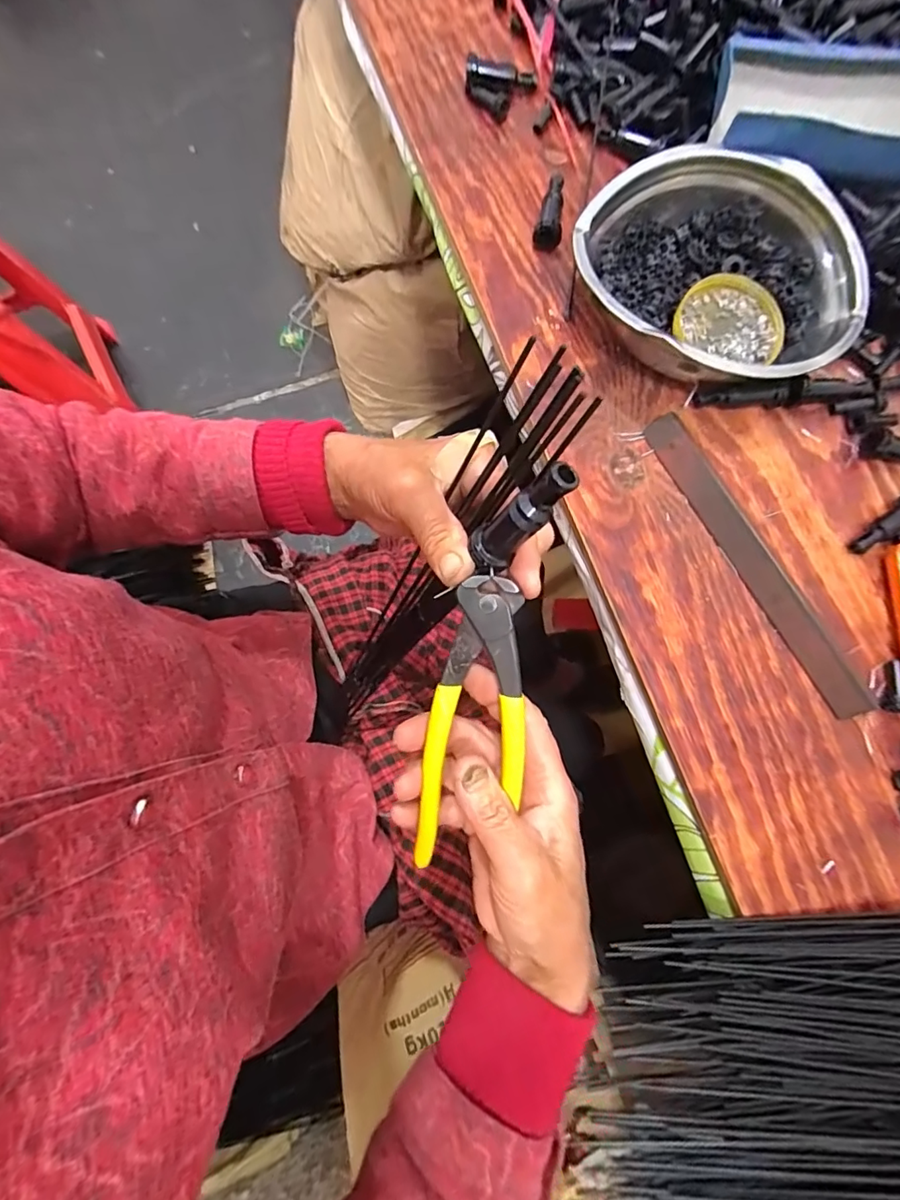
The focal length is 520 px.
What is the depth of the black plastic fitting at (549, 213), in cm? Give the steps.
Endpoints: (560, 174), (542, 252)
Physical size ~ 7.0 cm
Size in pixels = sqrt((560 - 542)**2 + (252 - 174)**2) = 80 px
Distance = focal length * physical size / size in pixels = 520 * 7.0 / 80 = 45.5 cm
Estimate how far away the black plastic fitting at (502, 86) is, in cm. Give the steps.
Endpoints: (466, 59), (536, 89)
Physical size ~ 6.9 cm
Size in pixels = sqrt((536 - 466)**2 + (89 - 59)**2) = 76 px
Distance = focal length * physical size / size in pixels = 520 * 6.9 / 76 = 47.2 cm
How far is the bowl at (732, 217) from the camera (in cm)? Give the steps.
Endpoints: (574, 263), (868, 265)
Physical size ~ 23.3 cm
Size in pixels = sqrt((868 - 574)**2 + (265 - 263)**2) = 294 px
Distance = focal length * physical size / size in pixels = 520 * 23.3 / 294 = 41.2 cm
